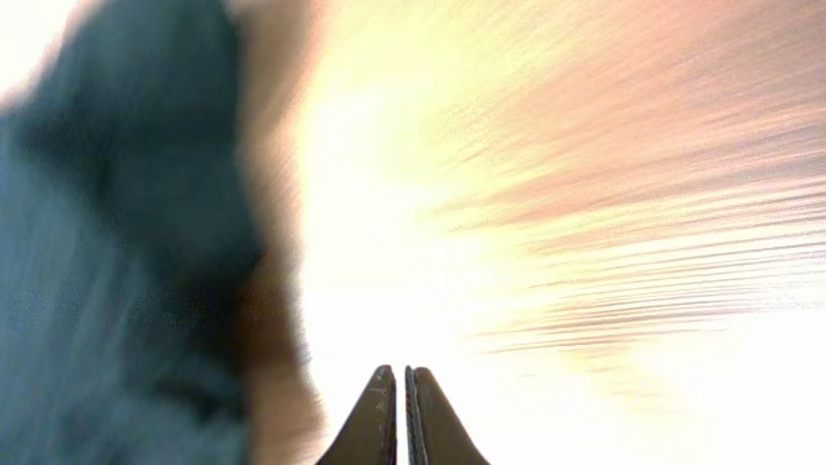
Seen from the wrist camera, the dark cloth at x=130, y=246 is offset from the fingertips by 5 inches left.
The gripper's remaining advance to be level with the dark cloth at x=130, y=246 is 4 inches.
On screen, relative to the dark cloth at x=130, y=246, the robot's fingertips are lower.
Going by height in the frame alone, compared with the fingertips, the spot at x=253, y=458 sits lower.
